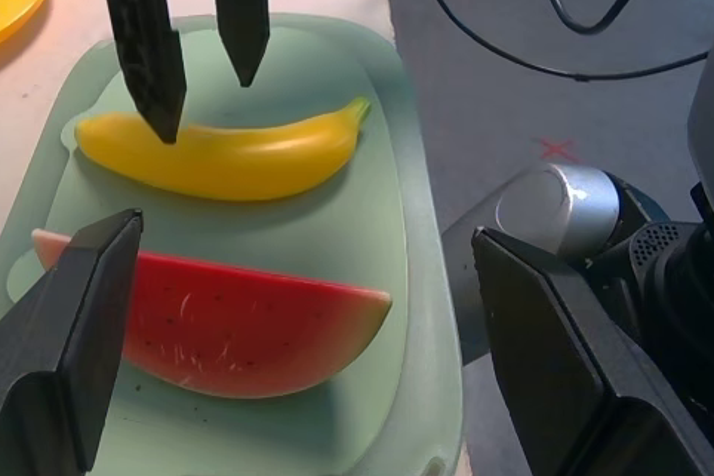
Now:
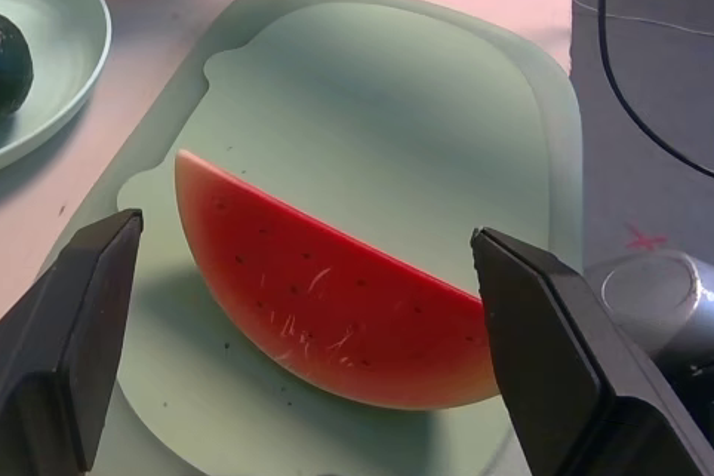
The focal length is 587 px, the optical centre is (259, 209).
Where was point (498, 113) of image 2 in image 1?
[337, 97]
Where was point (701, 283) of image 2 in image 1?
[570, 186]
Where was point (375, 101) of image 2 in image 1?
[226, 120]
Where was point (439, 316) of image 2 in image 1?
[288, 305]
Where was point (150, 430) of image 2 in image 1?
out of view
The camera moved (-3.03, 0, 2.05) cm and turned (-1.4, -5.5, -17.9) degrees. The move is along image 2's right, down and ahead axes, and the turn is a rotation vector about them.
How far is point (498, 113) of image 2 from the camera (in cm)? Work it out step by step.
Same point in image 1: (337, 97)
Lens distortion: small
Corrected for the turn = (337, 97) rotated by (1.4, 5.5, 17.9) degrees = (429, 119)
Shift in x = 429 − 498 = -69 px
Pixels from centre = 429 − 259 = 170 px
Depth = (focal length × move right − pixels from centre × move ahead) / shift = (587 × (-3.03) − 170 × 2.05) / (-69) = (-1778.61 − 348.5) / (-69) = -2127.11 / (-69) = 30.8 cm
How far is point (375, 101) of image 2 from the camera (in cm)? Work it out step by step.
Same point in image 1: (226, 120)
Lens distortion: small
Corrected for the turn = (226, 120) rotated by (1.4, 5.5, 17.9) degrees = (313, 108)
Shift in x = 313 − 375 = -62 px
Pixels from centre = 313 − 259 = 54 px
Depth = (focal length × move right − pixels from centre × move ahead) / shift = (587 × (-3.03) − 54 × 2.05) / (-62) = (-1778.61 − 110.7) / (-62) = -1889.31 / (-62) = 30.5 cm
